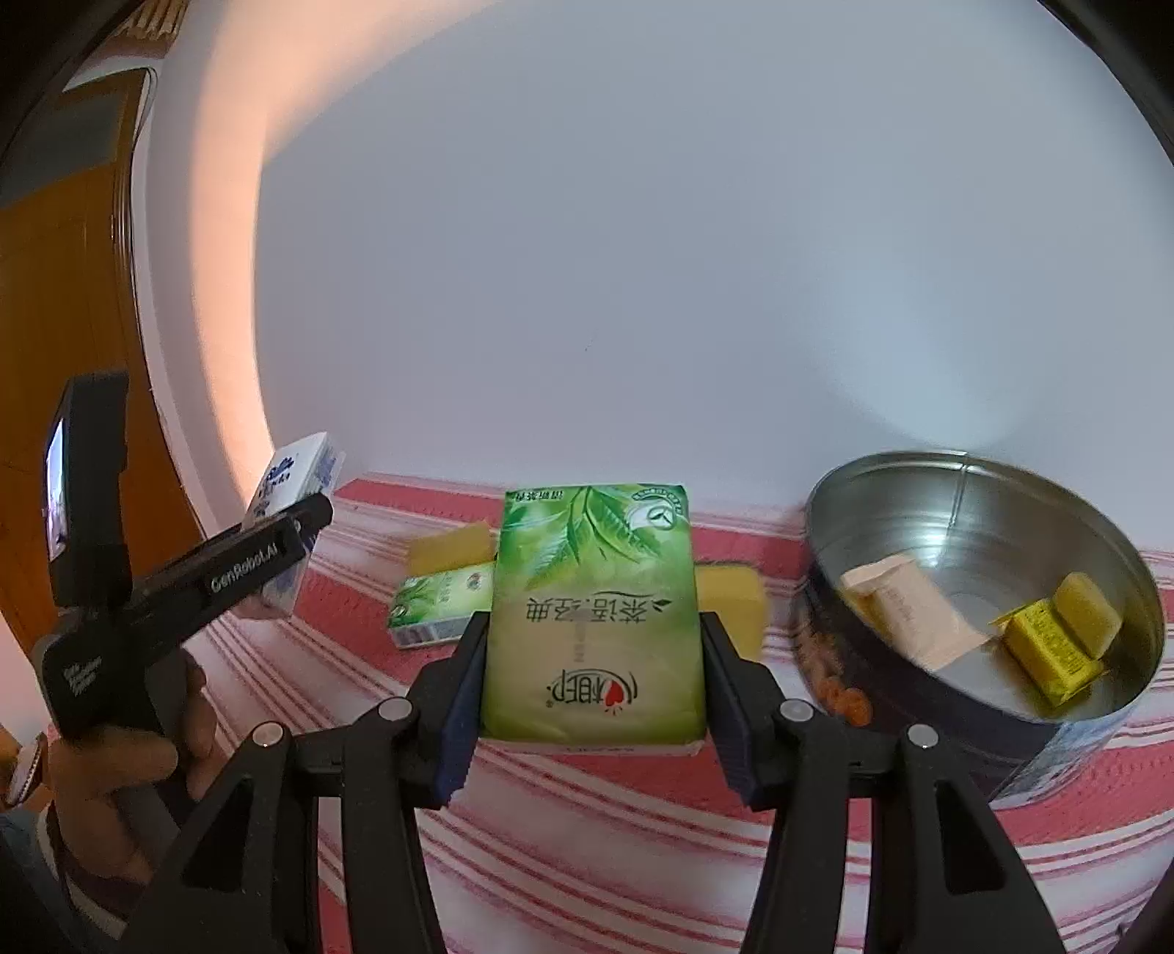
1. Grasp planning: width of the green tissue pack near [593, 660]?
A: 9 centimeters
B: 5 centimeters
B
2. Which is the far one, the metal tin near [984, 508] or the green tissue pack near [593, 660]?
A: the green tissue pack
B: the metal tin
B
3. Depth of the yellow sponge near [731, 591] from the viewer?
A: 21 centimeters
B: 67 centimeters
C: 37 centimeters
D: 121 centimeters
A
